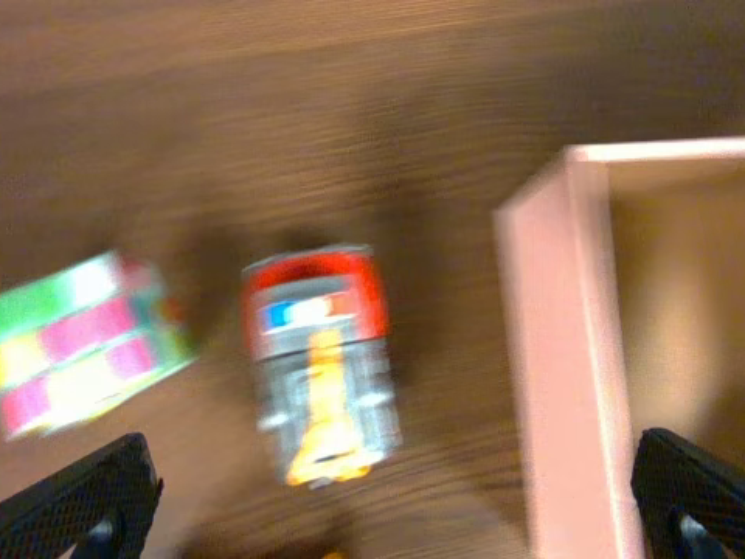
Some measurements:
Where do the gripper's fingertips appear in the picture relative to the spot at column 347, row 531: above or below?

Above.

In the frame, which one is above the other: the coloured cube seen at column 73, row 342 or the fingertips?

The coloured cube seen at column 73, row 342.

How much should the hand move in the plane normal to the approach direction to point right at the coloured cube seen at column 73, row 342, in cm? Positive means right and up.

-13.5, -4.2

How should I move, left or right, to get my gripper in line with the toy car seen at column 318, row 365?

left

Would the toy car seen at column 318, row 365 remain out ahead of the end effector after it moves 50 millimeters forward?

Yes.

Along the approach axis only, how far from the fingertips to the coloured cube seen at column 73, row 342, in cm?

10.4

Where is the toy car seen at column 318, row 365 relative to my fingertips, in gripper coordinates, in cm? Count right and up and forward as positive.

-3.2, -4.6, 9.4

